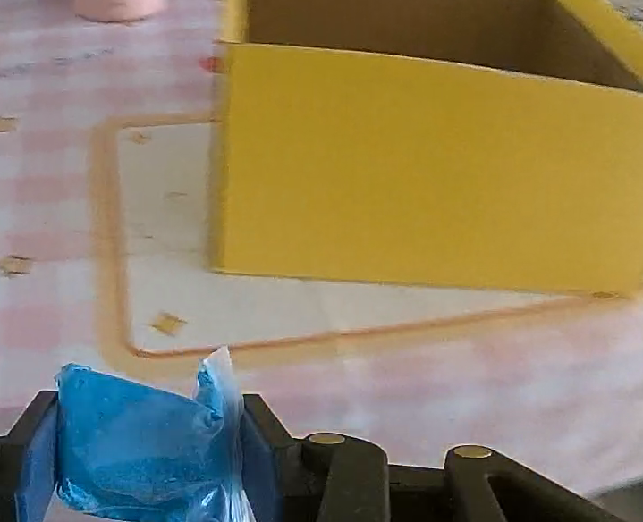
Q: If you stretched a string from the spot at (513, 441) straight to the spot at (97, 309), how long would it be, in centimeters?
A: 22.5 centimeters or so.
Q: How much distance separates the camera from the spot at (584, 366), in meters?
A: It's roughly 0.319 meters from the lens.
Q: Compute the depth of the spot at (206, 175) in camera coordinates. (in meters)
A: Close to 0.379 meters.
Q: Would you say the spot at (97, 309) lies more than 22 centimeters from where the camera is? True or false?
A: true
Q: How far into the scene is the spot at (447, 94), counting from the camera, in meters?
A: Approximately 0.260 meters.
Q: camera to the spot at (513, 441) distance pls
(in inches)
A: I'd estimate 13.5 inches.
